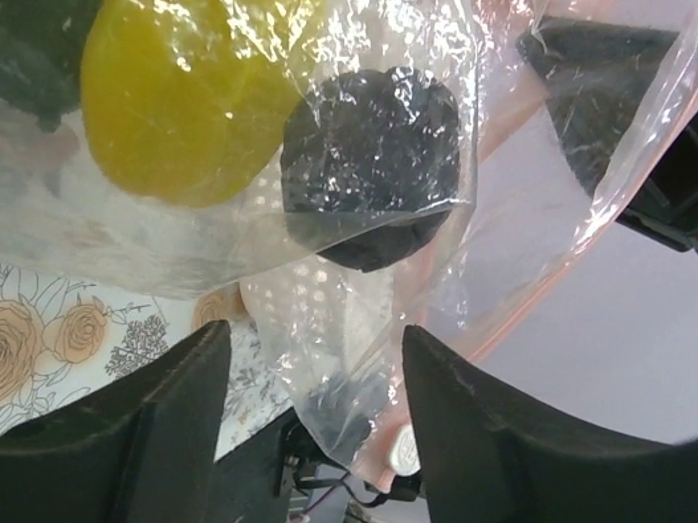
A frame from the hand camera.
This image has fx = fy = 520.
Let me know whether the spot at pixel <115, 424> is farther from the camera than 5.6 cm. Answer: Yes
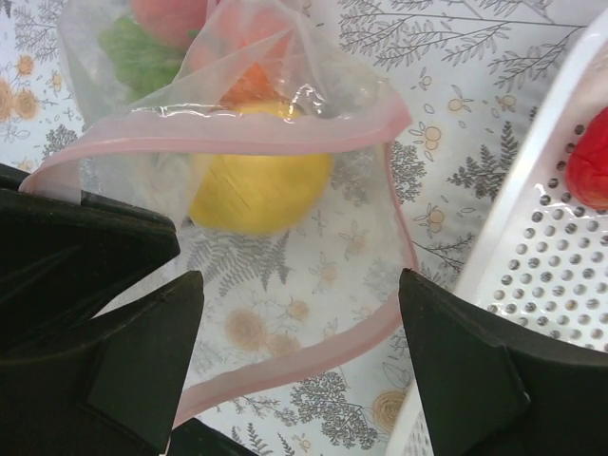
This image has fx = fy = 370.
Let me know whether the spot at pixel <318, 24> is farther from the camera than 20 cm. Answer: Yes
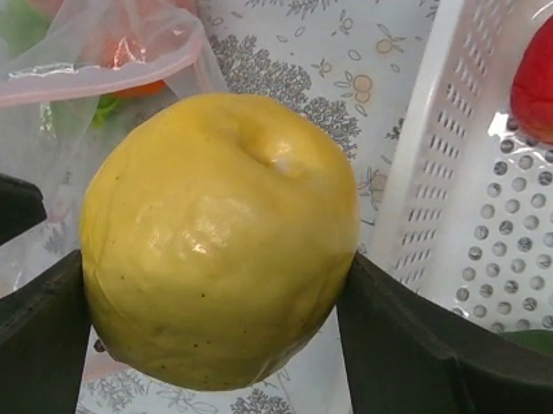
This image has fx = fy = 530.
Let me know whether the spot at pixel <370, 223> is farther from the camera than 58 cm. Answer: No
